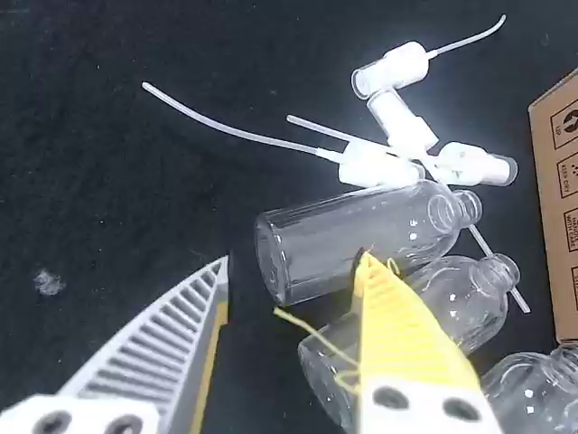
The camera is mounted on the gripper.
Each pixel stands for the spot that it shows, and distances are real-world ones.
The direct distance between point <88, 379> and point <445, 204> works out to 6.8 inches.
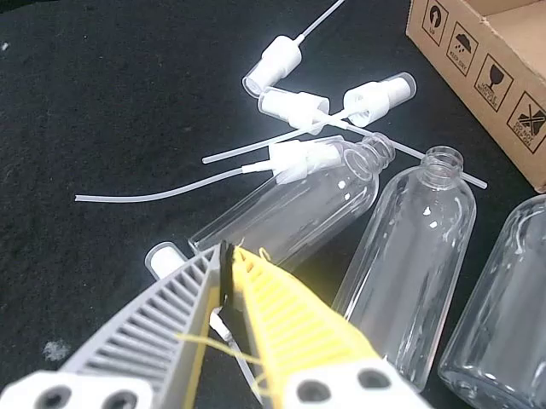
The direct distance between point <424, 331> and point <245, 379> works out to 3.2 inches.
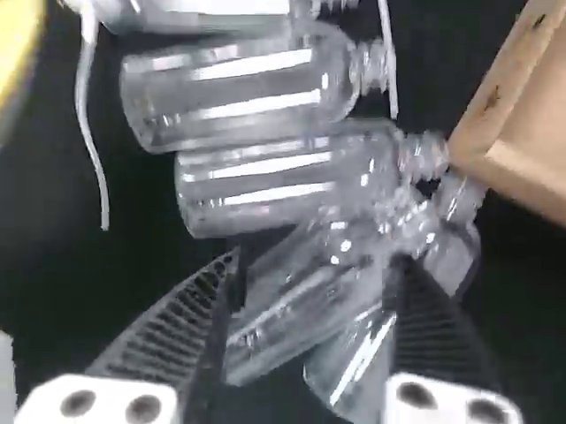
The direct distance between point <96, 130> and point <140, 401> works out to 6.3 inches.
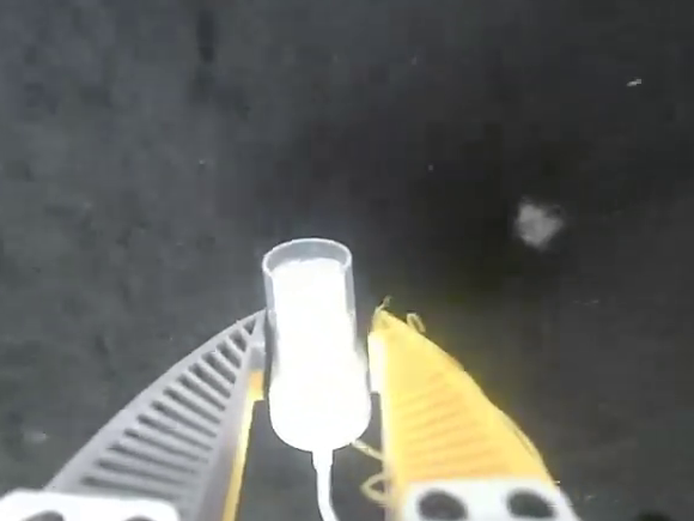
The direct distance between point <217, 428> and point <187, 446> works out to 0.2 inches.
